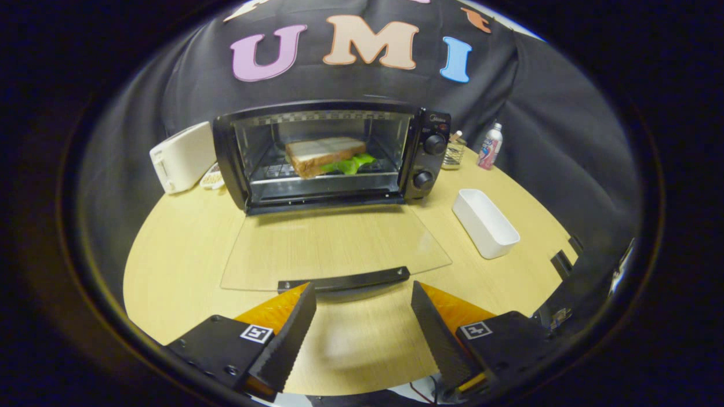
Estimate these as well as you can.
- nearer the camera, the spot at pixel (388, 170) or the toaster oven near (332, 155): The toaster oven near (332, 155)
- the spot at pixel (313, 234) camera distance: 0.266 m
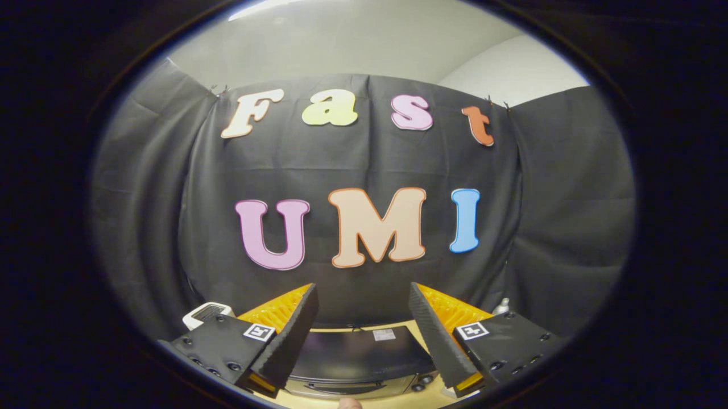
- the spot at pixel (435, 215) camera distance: 0.710 m
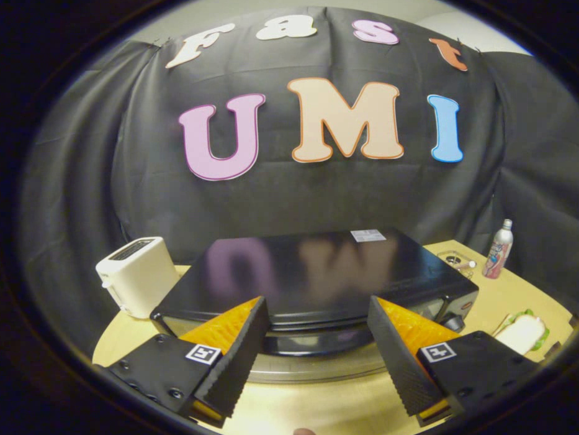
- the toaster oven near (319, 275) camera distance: 0.205 m
